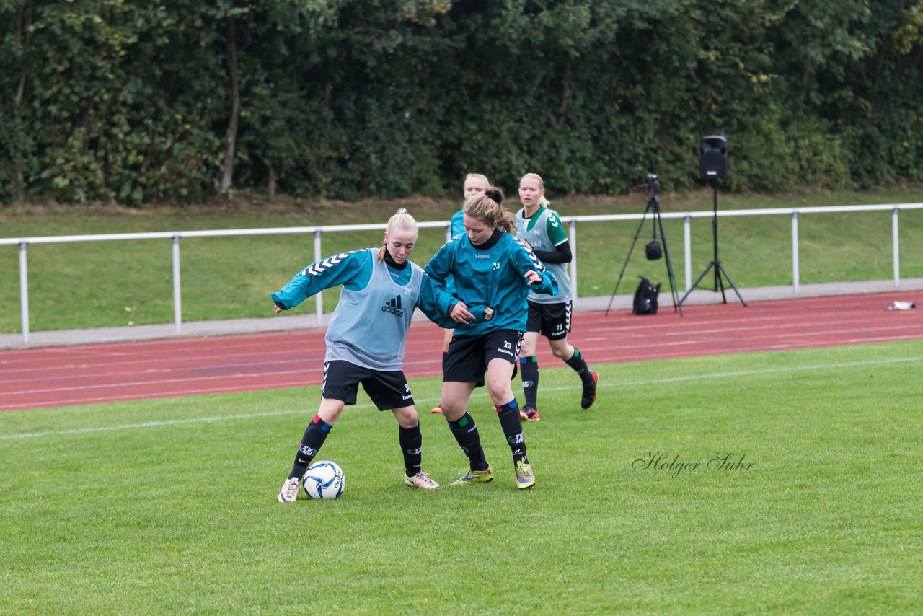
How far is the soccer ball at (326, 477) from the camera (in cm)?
1439.8
